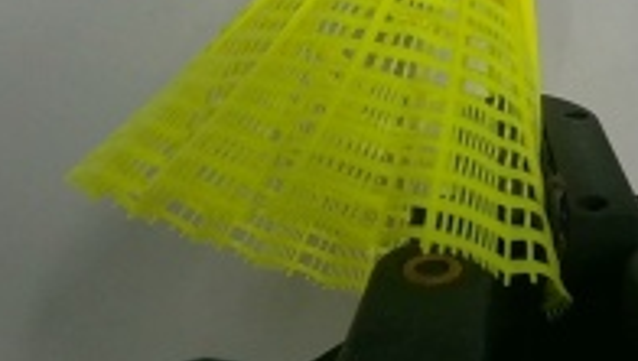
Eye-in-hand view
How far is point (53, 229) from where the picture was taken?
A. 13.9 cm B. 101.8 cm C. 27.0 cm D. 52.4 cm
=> A
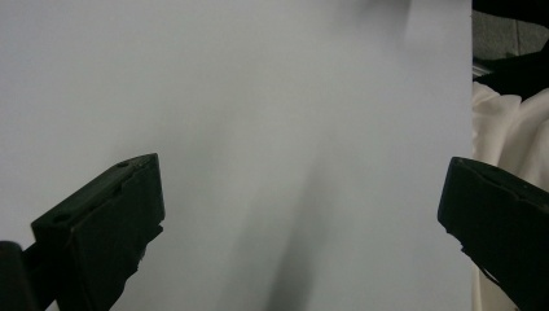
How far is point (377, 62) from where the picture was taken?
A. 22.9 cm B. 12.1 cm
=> A
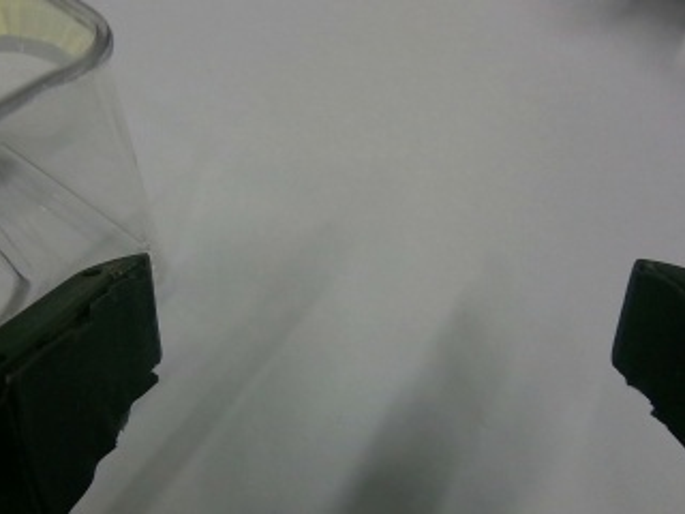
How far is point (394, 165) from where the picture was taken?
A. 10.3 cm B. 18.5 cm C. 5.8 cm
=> B
